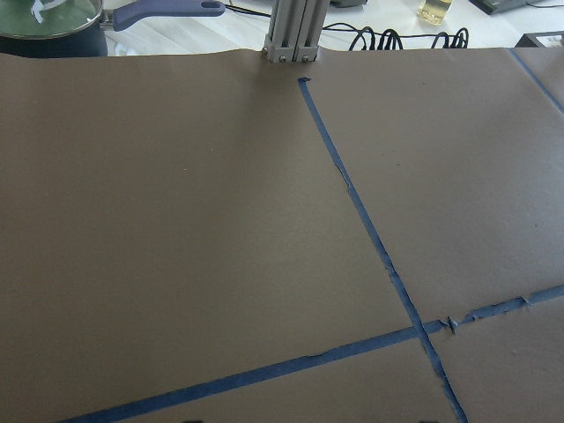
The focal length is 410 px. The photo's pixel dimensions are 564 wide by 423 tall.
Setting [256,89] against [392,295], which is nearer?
[392,295]

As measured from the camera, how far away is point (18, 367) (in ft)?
0.962

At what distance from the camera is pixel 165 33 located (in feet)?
2.278

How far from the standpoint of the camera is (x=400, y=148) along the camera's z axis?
1.634ft

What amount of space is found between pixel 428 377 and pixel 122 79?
0.446 m

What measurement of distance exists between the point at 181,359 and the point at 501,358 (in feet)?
0.915

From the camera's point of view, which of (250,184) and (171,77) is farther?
(171,77)

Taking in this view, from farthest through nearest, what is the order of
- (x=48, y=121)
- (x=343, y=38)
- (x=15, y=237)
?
(x=343, y=38) > (x=48, y=121) > (x=15, y=237)

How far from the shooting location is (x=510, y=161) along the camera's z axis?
20.54 inches

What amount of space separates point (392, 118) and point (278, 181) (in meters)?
0.194

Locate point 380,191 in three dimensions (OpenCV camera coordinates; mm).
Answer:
(108, -25, 453)

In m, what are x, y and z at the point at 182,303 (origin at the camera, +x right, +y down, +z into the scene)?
(-0.083, 0.075, 0.342)

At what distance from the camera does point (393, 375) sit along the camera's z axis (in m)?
0.339

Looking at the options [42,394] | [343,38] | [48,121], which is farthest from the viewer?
[343,38]

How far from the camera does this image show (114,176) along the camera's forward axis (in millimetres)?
400

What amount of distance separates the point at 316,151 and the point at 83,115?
0.256 m

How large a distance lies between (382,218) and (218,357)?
21.8cm

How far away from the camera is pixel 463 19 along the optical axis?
0.911m

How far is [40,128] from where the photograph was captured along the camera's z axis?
417mm

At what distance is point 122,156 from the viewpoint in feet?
1.364

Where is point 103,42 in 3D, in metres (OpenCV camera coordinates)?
(-0.257, -0.246, 0.589)

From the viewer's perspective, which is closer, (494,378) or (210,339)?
(210,339)

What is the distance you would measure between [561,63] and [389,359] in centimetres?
64.1
